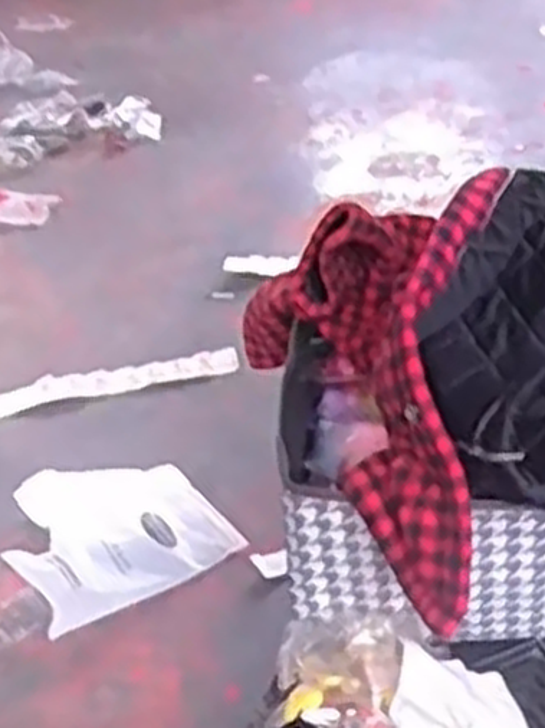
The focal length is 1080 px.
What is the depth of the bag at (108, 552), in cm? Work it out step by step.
Edge pixels: (12, 570), (198, 490)
True size ≈ 24.6 cm
Size in the image = √((198 - 12)² + (570 - 490)²) = 202 px
Depth = focal length · true size / size in the image = 1080 · 24.6 / 202 = 131.5 cm
